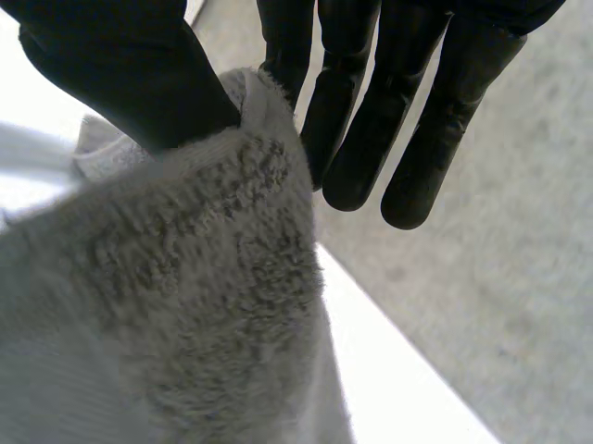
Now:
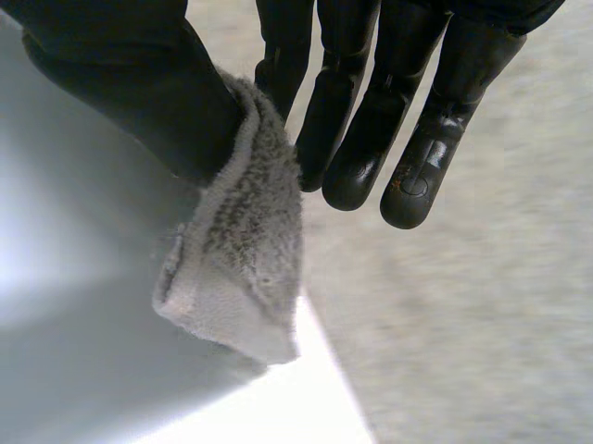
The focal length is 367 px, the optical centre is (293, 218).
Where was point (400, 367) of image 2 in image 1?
[533, 391]
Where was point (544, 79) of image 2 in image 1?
[573, 73]
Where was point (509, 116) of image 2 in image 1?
[550, 117]
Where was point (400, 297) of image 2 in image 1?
[506, 319]
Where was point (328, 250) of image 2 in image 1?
[418, 292]
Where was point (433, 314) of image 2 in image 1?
[547, 328]
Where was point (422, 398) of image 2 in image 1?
[571, 420]
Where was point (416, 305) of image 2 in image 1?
[526, 323]
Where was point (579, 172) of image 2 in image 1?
out of view
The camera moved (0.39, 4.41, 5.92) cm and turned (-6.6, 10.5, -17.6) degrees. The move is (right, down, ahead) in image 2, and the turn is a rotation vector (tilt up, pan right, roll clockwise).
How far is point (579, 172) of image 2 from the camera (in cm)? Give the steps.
In image 1: out of view, so can't triangulate
Depth by eye ≈ 49.9 cm
